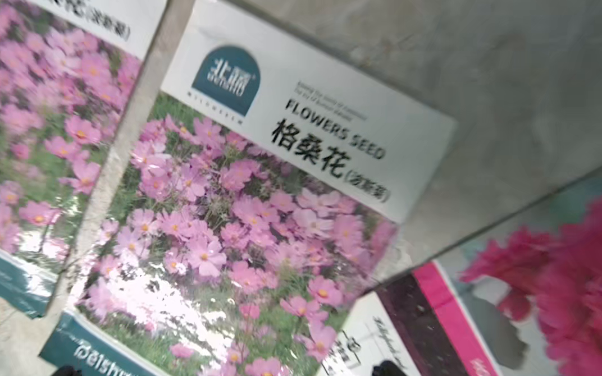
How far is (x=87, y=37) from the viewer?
145 millimetres

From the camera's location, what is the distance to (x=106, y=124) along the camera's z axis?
0.153 meters

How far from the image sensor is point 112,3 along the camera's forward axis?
146mm

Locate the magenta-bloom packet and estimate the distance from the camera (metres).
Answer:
[601, 330], 0.179 metres

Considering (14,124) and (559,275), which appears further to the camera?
(559,275)

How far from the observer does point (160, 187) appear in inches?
6.17

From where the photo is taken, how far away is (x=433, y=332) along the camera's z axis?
176 mm

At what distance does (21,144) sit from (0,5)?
0.192ft

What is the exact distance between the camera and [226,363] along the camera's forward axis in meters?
0.170

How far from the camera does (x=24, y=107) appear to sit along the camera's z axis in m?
0.148

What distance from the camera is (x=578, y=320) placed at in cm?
17.8

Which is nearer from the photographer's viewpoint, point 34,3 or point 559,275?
point 34,3

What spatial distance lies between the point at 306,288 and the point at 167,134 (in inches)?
3.37

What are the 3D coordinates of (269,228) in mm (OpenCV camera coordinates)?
(-14, 16, 162)

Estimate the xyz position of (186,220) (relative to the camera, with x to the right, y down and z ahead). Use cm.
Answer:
(-5.0, 1.3, 15.9)

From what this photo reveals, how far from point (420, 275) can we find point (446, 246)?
0.050ft
